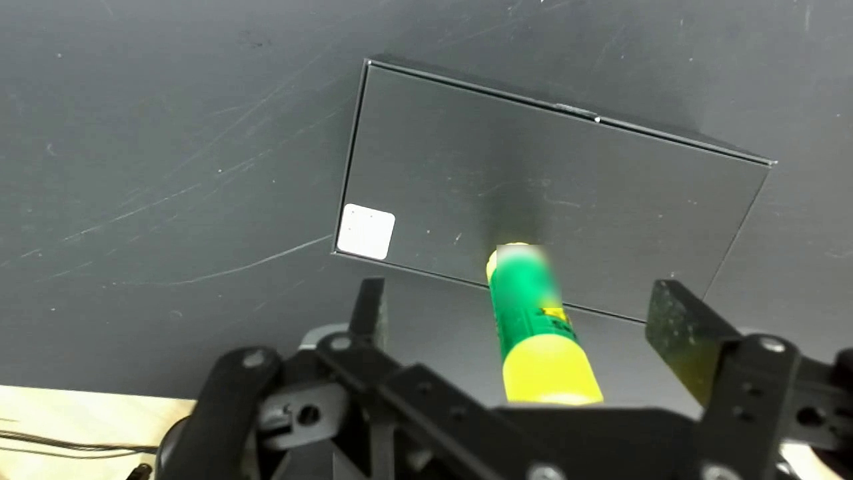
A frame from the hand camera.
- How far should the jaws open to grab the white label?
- 2.7 cm
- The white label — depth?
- 25.1 cm
